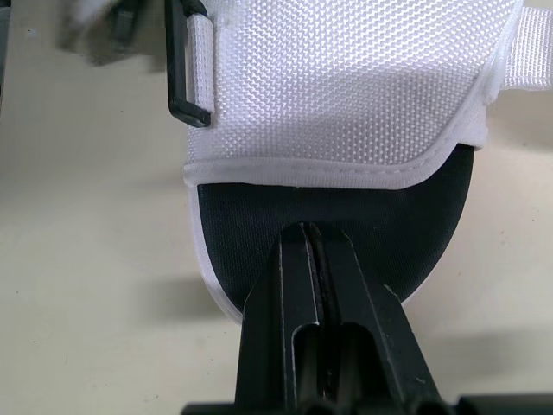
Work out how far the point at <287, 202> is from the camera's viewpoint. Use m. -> Roughly 0.102 m
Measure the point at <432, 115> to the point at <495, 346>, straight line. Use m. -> Roughly 0.079 m
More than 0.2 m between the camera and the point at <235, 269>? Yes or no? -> No
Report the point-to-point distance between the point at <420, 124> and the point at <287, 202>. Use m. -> Roughly 0.043 m
